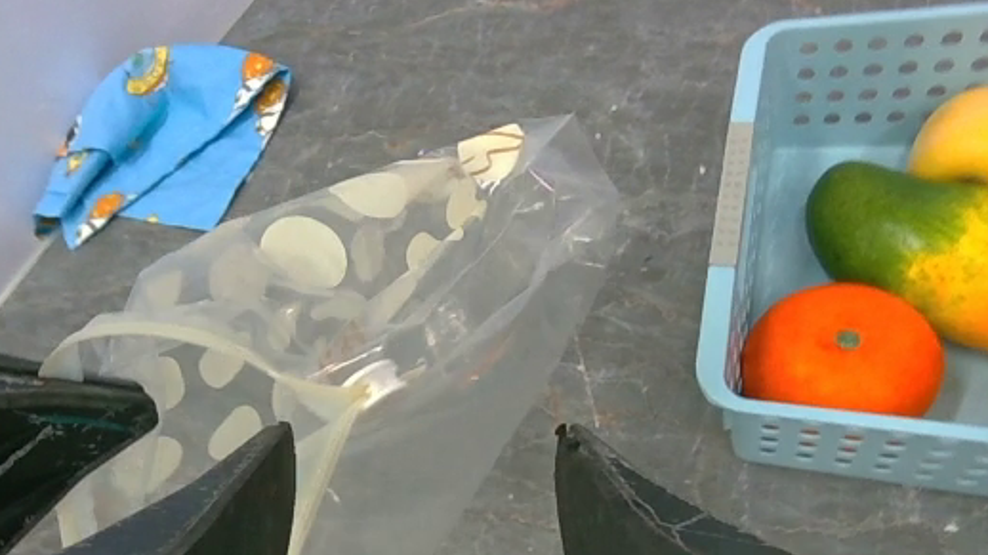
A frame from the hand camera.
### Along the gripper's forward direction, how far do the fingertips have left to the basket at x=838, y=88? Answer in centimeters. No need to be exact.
26

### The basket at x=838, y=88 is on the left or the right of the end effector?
right

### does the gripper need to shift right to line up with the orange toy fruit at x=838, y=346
Yes.

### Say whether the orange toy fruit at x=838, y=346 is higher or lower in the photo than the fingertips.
Higher.

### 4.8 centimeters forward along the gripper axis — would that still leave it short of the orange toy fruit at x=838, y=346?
Yes.

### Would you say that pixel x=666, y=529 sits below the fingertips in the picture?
Yes.

